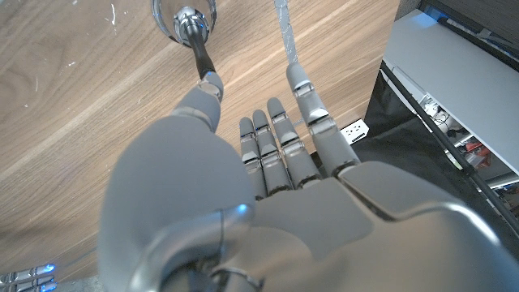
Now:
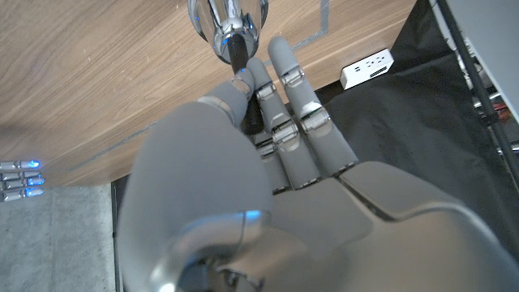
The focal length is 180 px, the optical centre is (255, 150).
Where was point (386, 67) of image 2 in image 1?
[364, 133]
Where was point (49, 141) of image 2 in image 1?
[55, 241]
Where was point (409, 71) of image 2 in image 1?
[384, 134]
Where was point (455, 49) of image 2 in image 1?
[417, 113]
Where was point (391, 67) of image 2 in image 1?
[368, 133]
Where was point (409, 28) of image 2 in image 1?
[375, 100]
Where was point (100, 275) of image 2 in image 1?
out of view
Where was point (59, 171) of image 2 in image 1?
[56, 268]
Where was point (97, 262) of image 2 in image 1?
out of view
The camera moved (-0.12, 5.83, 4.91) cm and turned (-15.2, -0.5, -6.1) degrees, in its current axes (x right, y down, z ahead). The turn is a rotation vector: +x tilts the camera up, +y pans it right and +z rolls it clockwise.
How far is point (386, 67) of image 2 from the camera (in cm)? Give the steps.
Match in image 1: (364, 133)
Lens distortion: small, but non-square pixels can throw off triangulation
Depth ≈ 58.8 cm
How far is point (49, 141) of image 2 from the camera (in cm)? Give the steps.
Match in image 1: (55, 241)
Lens distortion: small, but non-square pixels can throw off triangulation
Depth ≈ 52.6 cm
